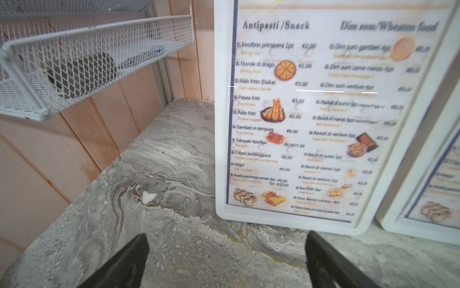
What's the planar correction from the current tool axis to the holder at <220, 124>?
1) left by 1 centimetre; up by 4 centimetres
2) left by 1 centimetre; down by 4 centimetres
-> 1
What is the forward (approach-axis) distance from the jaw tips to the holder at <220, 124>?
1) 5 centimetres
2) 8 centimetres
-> 2
